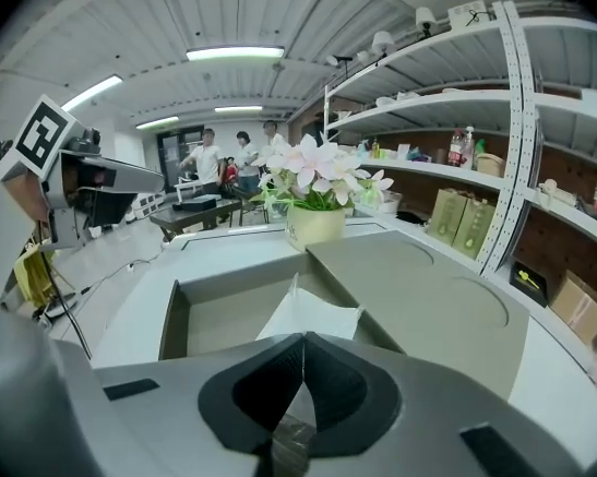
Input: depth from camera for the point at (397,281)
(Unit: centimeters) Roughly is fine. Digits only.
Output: 14
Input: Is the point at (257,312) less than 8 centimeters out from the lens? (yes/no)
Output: no
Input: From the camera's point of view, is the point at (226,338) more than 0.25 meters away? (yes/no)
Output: no
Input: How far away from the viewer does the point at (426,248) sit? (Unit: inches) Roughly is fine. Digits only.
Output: 8
